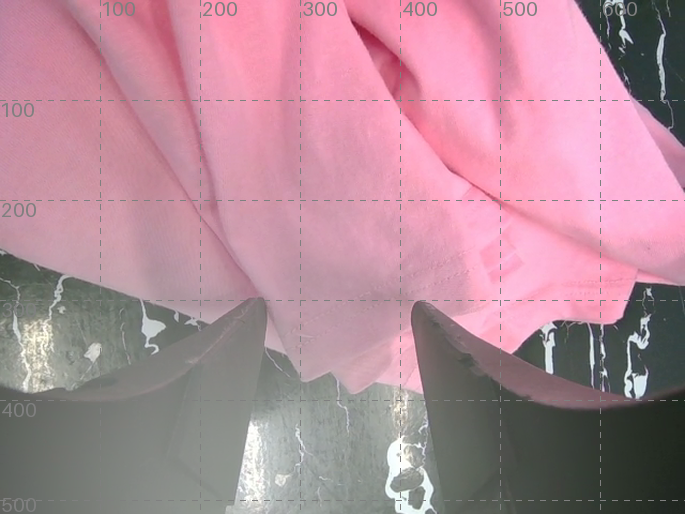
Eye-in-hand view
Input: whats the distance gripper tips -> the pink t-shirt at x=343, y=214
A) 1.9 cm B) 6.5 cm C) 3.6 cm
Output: C) 3.6 cm
